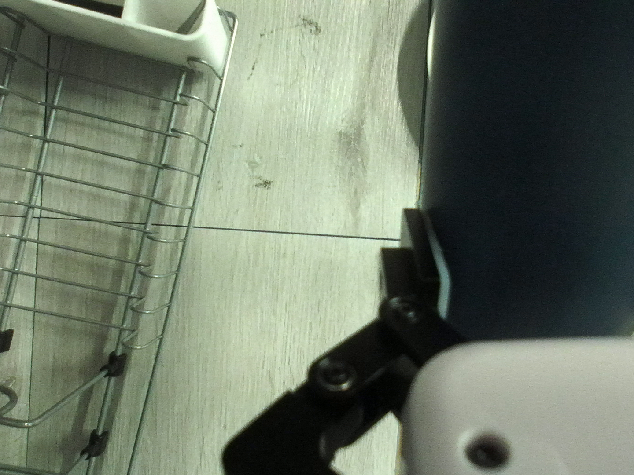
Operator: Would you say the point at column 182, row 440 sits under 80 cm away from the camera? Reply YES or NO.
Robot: YES
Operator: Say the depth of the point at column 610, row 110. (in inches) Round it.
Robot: Around 3 in.
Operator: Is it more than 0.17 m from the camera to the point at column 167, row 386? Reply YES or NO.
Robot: YES
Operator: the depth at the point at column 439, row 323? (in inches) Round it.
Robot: 4 in from the camera.
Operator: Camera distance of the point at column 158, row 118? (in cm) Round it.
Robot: 40 cm, roughly.
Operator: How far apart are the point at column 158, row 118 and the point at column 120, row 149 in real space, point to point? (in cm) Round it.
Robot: About 4 cm.
